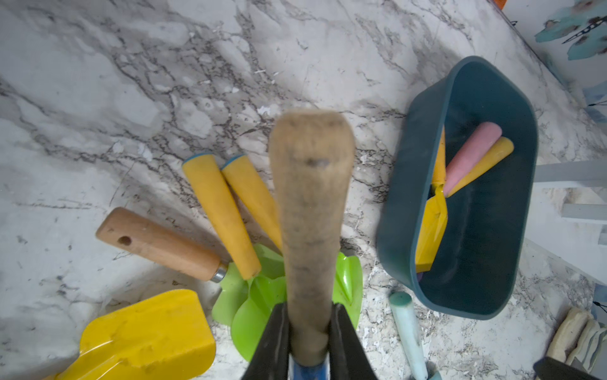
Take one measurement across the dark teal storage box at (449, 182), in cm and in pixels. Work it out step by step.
Real size: about 16.6 cm
Edges: (392, 172), (529, 197)
Apparent size = sqrt((529 - 392)^2 + (197 - 172)^2) = 139 px
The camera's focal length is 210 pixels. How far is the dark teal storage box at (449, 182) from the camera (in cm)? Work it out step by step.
Depth = focal length * real size / apparent size = 210 * 16.6 / 139 = 25.1 cm
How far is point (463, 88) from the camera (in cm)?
25.2
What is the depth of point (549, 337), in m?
0.399
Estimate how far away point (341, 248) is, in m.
0.238
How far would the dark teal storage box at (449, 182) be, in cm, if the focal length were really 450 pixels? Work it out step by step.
Depth = focal length * real size / apparent size = 450 * 16.6 / 139 = 53.7 cm
